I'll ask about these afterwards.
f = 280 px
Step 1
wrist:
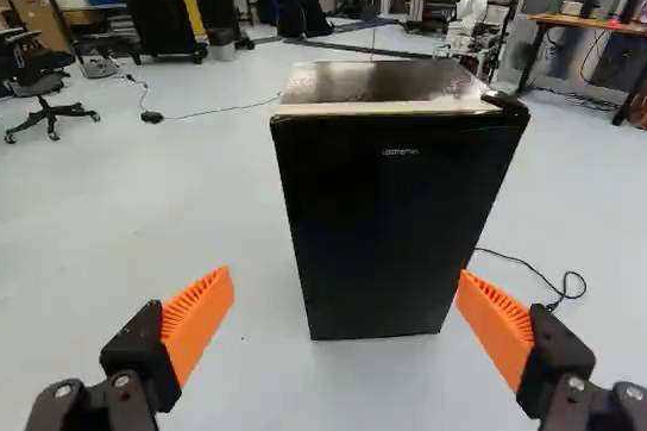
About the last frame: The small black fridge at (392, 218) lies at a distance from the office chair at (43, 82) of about 2.96 meters.
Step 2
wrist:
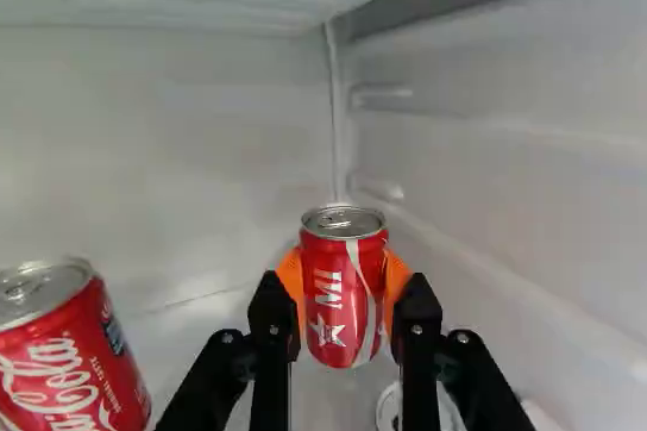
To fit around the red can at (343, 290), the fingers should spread 0.04 meters.
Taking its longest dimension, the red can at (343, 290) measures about 0.08 meters.
